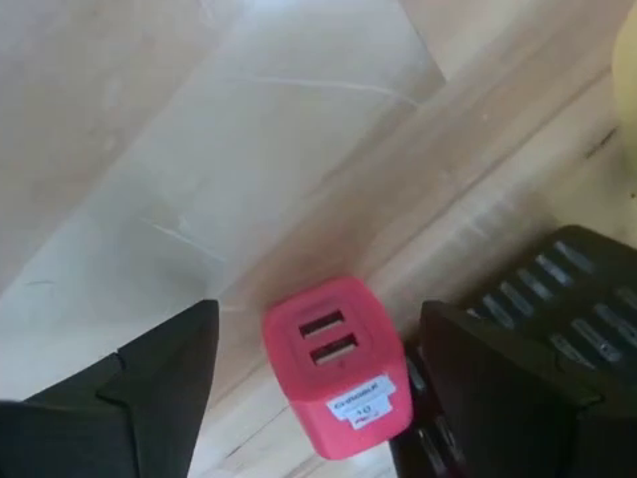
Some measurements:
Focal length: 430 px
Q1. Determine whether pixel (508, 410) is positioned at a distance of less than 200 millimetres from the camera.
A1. Yes.

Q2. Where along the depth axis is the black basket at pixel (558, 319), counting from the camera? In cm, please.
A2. Around 12.9 centimetres.

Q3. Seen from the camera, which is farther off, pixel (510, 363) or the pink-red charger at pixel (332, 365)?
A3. The pink-red charger at pixel (332, 365).

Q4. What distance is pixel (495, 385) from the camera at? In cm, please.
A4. Around 7.9 centimetres.

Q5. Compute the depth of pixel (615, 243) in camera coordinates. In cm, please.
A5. Around 13.3 centimetres.

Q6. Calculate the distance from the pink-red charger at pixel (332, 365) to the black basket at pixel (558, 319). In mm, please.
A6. Around 68 millimetres.

